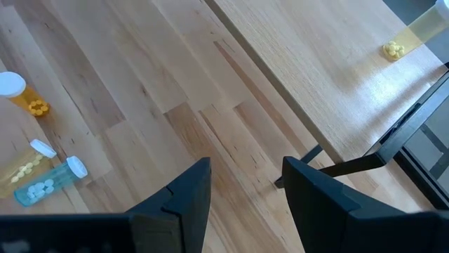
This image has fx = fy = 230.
If this photo were flipped top-to-bottom, would the yellow-tinted bottle located at (414, 35) appear to the right or left of the pale yellow bottle located at (28, 165)?
[A] left
[B] right
-> B
To guide a person at the camera from the pale yellow bottle located at (28, 165) to the yellow-tinted bottle located at (414, 35), do I say go right or left?
[A] right
[B] left
-> A
If we cropped this photo down to only its right half, would the orange bottle located at (20, 92) still be in it?
[A] yes
[B] no
-> B
To centre the teal bottle located at (49, 184) by extending the frame, which side should I extend, left or right?
[A] left
[B] right
-> A
